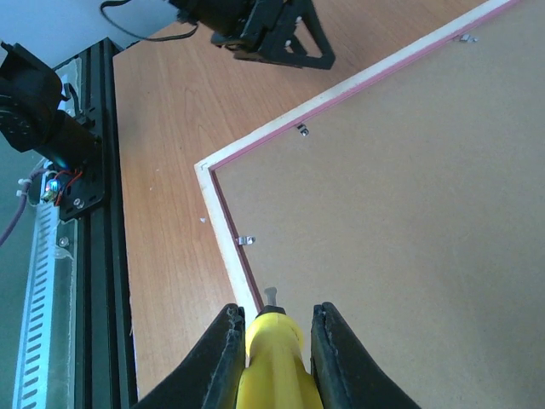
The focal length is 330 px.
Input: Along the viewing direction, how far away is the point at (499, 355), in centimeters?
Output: 21.6
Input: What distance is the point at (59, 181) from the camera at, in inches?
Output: 17.6
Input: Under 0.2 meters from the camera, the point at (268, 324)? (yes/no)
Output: yes
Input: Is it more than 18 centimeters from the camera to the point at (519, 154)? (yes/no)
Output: yes
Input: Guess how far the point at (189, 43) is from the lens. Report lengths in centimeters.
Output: 53.1
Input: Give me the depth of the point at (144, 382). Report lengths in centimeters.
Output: 29.1
